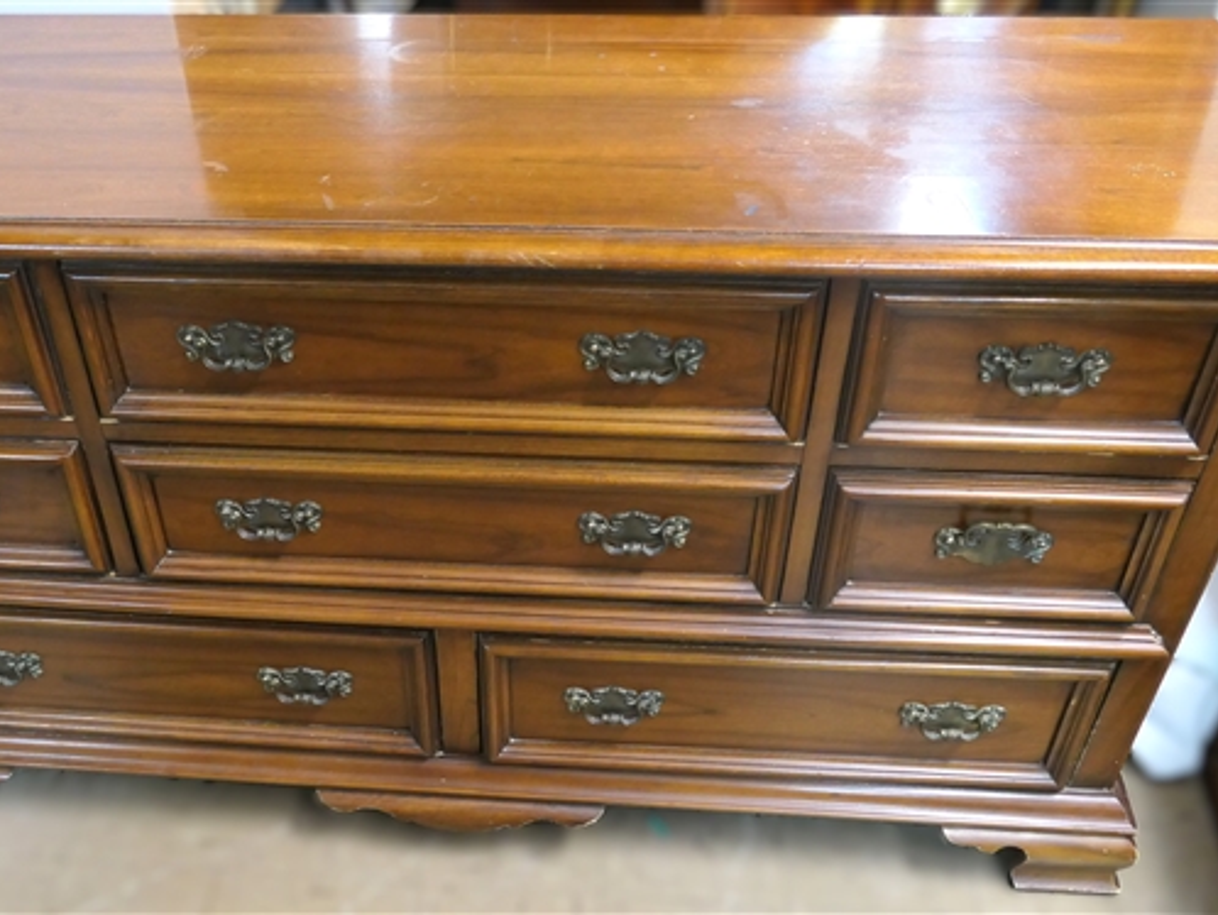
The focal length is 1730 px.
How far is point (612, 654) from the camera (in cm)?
187.0
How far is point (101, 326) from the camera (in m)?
1.64
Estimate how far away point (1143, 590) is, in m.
1.74
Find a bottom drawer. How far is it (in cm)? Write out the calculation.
Pixel: (791, 710)
Edge pixels: (487, 700), (1089, 725)
Apparent span = √((1089 − 487)² + (725 − 700)²) = 603 px
True span ≈ 66.6 cm
Depth = focal length × true span / apparent span = 1730 × 66.6 / 603 = 191.1 cm
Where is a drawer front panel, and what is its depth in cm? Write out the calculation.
Pixel: (456, 355)
Edge pixels: (89, 341), (808, 363)
Apparent span = √((808 − 89)² + (363 − 341)²) = 719 px
True span ≈ 67.6 cm
Depth = focal length × true span / apparent span = 1730 × 67.6 / 719 = 162.7 cm
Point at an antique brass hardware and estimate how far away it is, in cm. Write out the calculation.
Pixel: (642, 358)
Edge pixels: (580, 353), (703, 358)
Apparent span = √((703 − 580)² + (358 − 353)²) = 123 px
True span ≈ 11.3 cm
Depth = focal length × true span / apparent span = 1730 × 11.3 / 123 = 158.9 cm
